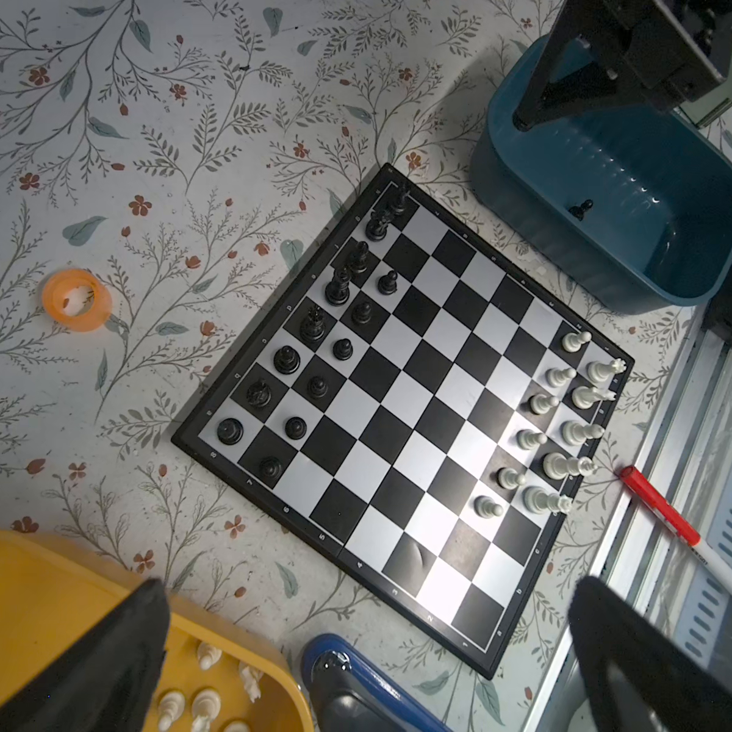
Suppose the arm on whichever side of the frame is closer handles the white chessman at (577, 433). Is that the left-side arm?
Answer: no
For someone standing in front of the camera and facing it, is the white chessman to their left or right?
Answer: left
